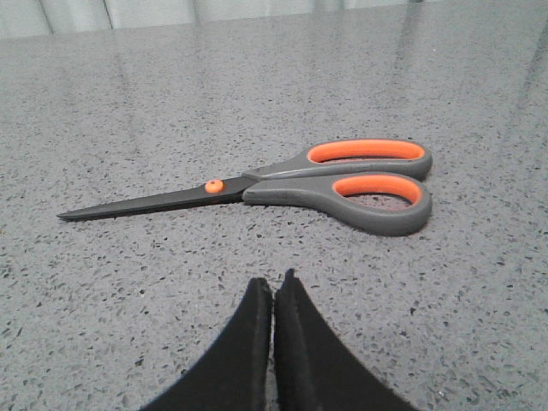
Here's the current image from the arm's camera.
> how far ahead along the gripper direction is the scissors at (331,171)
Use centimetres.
12.1 cm
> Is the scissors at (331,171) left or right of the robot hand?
right
